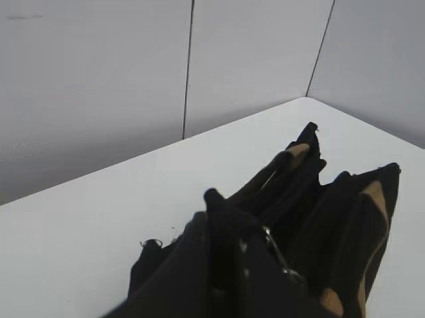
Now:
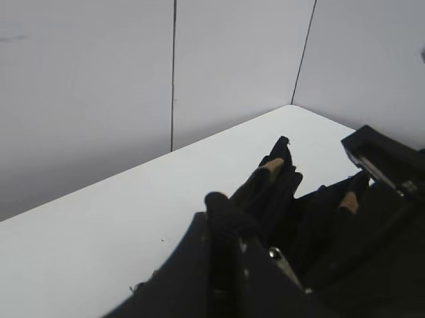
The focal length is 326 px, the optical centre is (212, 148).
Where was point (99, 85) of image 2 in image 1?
[113, 66]
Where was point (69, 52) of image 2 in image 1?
[83, 29]
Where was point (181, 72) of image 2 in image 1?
[197, 57]
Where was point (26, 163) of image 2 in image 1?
[36, 144]
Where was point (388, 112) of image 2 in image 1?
[409, 108]
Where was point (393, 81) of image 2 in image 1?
[416, 75]
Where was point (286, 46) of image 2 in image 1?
[306, 35]
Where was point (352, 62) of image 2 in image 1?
[374, 55]
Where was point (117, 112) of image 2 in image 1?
[130, 96]
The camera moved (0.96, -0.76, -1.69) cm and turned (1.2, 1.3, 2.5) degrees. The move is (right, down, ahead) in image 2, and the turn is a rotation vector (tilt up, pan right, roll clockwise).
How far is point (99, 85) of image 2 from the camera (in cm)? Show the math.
In image 1: (113, 66)
Lens distortion: small
With the camera's turn undone = (113, 66) rotated by (-1.2, -1.3, -2.5) degrees = (102, 77)
Disparity in y = 77 - 85 = -8 px, too small to triangulate
Depth by eye ≈ 50.4 cm
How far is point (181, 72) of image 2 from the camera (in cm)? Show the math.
In image 1: (197, 57)
Lens distortion: small
With the camera's turn undone = (197, 57) rotated by (-1.2, -1.3, -2.5) degrees = (186, 65)
Disparity in y = 65 - 72 = -7 px, too small to triangulate
Depth by eye ≈ 58.9 cm
